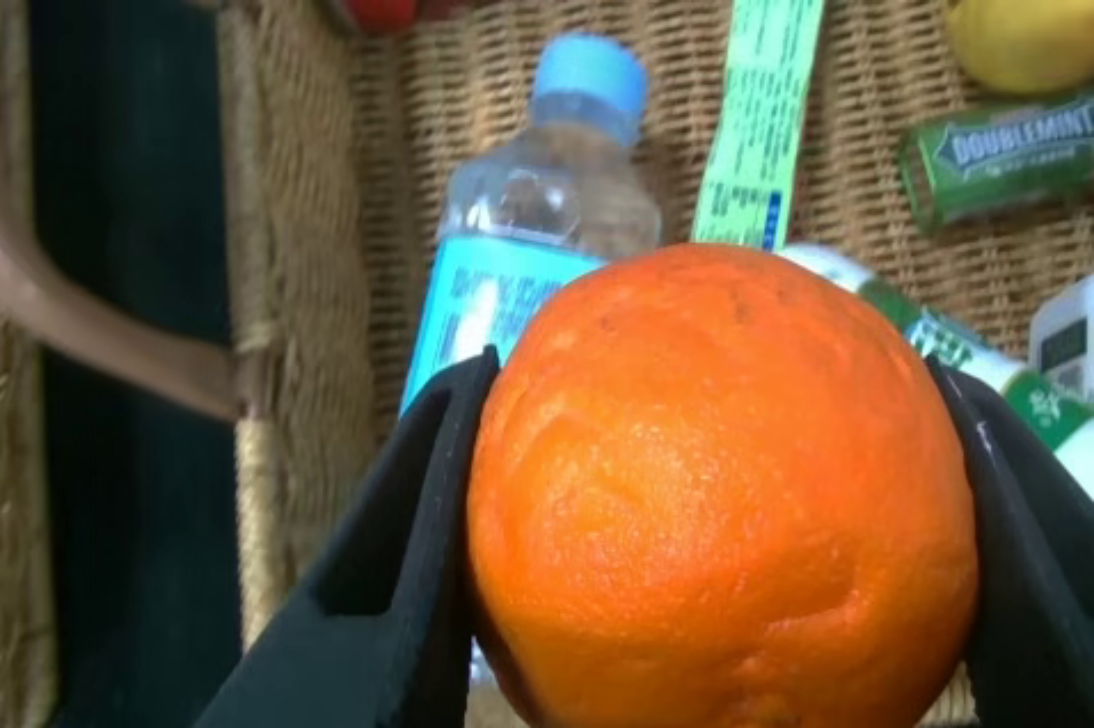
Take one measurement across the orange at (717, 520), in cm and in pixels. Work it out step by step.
Real size ≈ 6.3 cm
Edge pixels: (470, 520), (971, 520)
Apparent size = 971 - 470 = 501 px
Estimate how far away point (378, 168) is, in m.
0.248
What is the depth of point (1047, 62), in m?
0.207
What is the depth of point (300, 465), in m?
0.186
